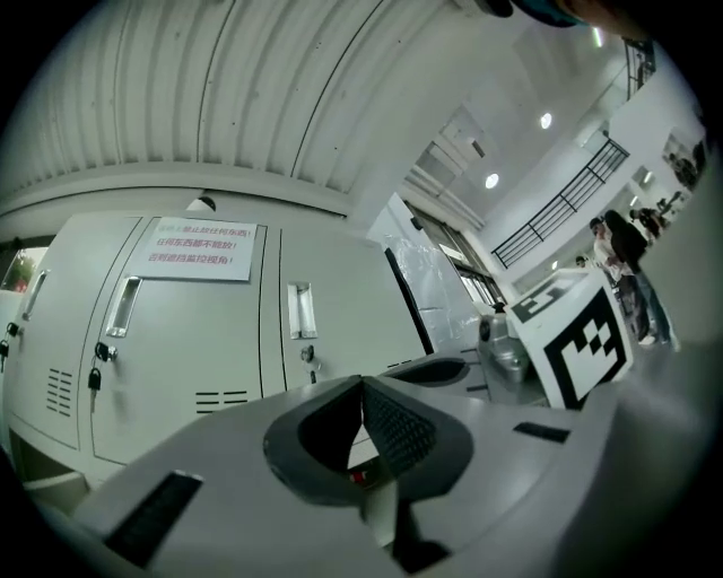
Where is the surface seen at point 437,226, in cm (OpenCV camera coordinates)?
(207.7, -172.5, 409.6)

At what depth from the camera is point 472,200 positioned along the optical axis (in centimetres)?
417.2

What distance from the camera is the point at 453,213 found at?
4.29 m

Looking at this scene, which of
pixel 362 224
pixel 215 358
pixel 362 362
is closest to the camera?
pixel 215 358

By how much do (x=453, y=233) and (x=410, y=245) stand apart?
16.162ft

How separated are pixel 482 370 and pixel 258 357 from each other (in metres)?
0.26

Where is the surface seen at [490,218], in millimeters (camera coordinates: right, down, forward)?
(4451, -2477, 4649)

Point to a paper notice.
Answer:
(189, 248)

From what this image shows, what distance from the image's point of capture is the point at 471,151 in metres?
3.04

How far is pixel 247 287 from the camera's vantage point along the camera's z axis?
0.820 ft

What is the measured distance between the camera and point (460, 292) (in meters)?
0.68

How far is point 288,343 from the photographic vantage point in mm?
237

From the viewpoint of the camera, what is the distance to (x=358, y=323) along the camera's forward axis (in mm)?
318

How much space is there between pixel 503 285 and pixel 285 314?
554.7 cm

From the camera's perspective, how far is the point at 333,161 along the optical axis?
3.701ft

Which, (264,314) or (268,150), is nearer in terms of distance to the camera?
(264,314)

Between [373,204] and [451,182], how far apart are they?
157.53 inches
